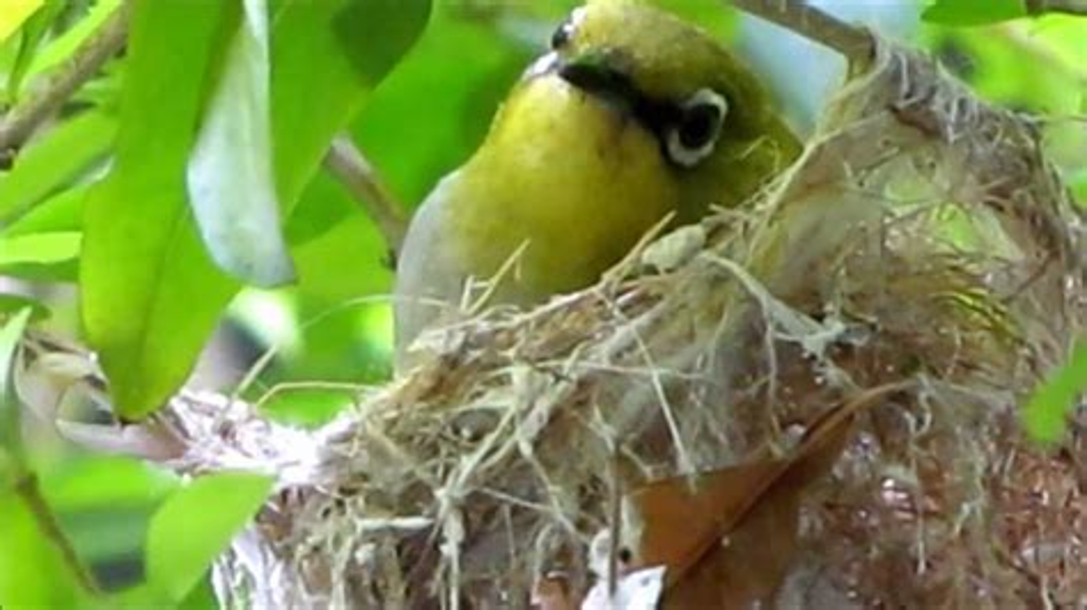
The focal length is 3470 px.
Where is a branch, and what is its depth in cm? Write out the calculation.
Location: (368, 189)
Opposite edges: (333, 141), (402, 241)
Span in pixels = √((402 − 333)² + (241 − 141)²) = 121 px
True span ≈ 1.6 cm
Distance from the camera = focal length × true span ÷ span in pixels = 3470 × 1.6 ÷ 121 = 45.9 cm
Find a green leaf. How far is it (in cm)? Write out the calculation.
Location: (200, 528)
Opposite edges: (150, 583), (248, 475)
Span in pixels = √((248 − 150)² + (583 − 475)²) = 146 px
True span ≈ 1.5 cm
Distance from the camera = focal length × true span ÷ span in pixels = 3470 × 1.5 ÷ 146 = 35.7 cm
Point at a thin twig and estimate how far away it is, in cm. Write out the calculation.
Location: (53, 530)
Opposite edges: (21, 478), (95, 592)
Span in pixels = √((95 − 21)² + (592 − 478)²) = 136 px
True span ≈ 1.5 cm
Distance from the camera = focal length × true span ÷ span in pixels = 3470 × 1.5 ÷ 136 = 38.3 cm
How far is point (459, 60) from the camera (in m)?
0.45
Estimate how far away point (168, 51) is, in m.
0.36
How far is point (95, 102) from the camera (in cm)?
41.1
